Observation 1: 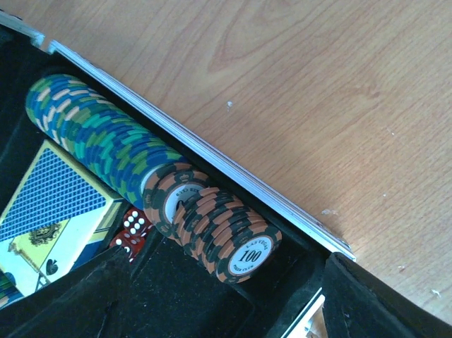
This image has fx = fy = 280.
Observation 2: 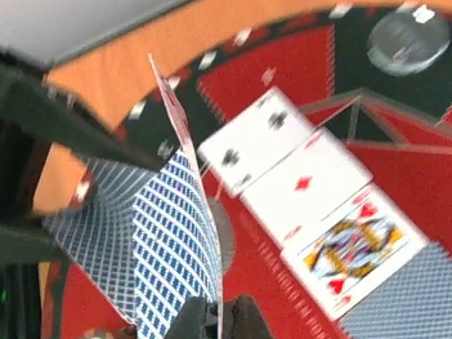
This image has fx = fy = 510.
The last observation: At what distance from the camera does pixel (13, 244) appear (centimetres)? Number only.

21.2

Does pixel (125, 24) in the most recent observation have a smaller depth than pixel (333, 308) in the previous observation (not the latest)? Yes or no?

no

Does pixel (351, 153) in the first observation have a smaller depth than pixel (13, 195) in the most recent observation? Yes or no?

yes

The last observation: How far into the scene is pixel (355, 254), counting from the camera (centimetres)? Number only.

36.7

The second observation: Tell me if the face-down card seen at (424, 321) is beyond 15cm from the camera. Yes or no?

yes

